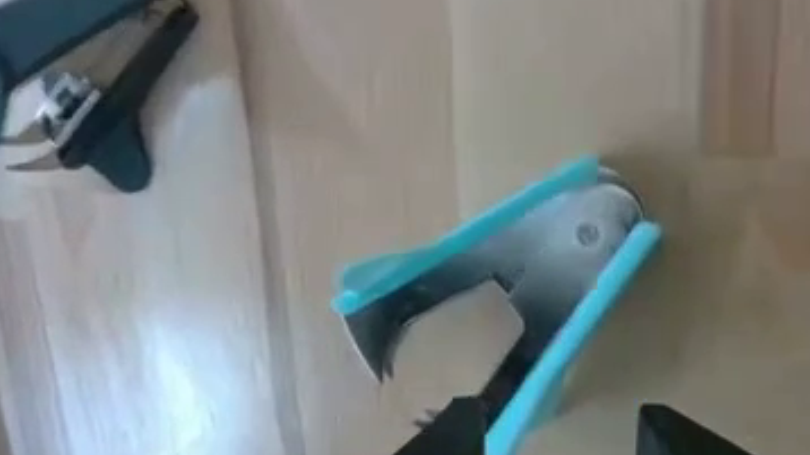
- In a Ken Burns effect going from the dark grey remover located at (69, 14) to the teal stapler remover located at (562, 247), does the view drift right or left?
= right
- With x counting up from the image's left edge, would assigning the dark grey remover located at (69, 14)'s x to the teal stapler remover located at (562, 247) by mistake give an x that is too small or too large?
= too small
